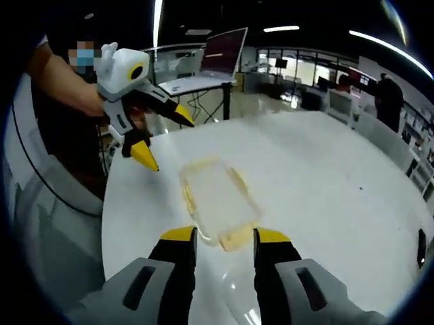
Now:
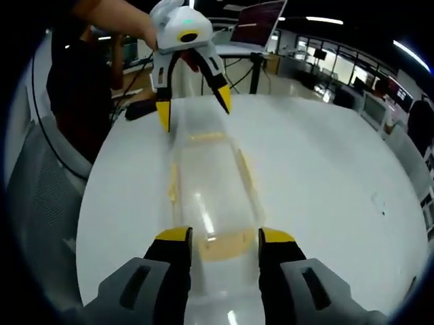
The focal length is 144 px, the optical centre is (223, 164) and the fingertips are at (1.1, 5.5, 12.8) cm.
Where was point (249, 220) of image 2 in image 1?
[252, 216]
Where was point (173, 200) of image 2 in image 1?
[192, 213]
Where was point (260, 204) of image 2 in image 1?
[257, 203]
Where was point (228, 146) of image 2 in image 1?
[220, 166]
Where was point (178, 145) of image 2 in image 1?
[180, 172]
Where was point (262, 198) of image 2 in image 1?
[258, 199]
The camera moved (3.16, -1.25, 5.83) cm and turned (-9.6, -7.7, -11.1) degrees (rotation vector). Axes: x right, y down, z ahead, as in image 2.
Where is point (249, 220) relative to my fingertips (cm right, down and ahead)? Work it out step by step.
Match in image 1: (252, 216)
Lens distortion: small
Without the rotation = (252, 216) rotated by (9.6, 7.7, 11.1) degrees = (263, 198)
Shift in y = 198 - 220 = -22 px
Pixels from centre = 198 - 164 = 34 px
Depth = (focal length * move down - pixels from centre * move ahead) / shift = (144 * (-1.25) - 34 * 5.83) / (-22) = (-180 - 198.22) / (-22) = -378.22 / (-22) = 17.2 cm
Right of the camera ≈ 3.4 cm
Down from the camera ≈ 7.1 cm
From the fingertips = (right, down, depth) - fingertips = (3.4, 7.1, 17.2) - (1.1, 5.5, 12.8) = (2.3, 1.6, 4.4) cm
Would the fingertips close on that exact spot? no
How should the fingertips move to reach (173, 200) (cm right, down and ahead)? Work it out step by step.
Match in image 1: (192, 213)
Lens distortion: small
Without the rotation = (192, 213) rotated by (9.6, 7.7, 11.1) degrees = (206, 182)
Shift in x = 206 - 173 = 33 px
Pixels from centre = 206 - 223 = -17 px
Depth = (focal length * move right - pixels from centre * move ahead) / shift = (144 * 3.16 - (-17) * 5.83) / 33 = (455.04 - (-99.11)) / 33 = 554.15 / 33 = 16.8 cm
Right of the camera ≈ -6.2 cm
Down from the camera ≈ 4.5 cm
From the fingertips = (right, down, depth) - fingertips = (-6.2, 4.5, 16.8) - (1.1, 5.5, 12.8) = (-7.3, -1.0, 4.0) cm
Would the fingertips close on that exact spot? no
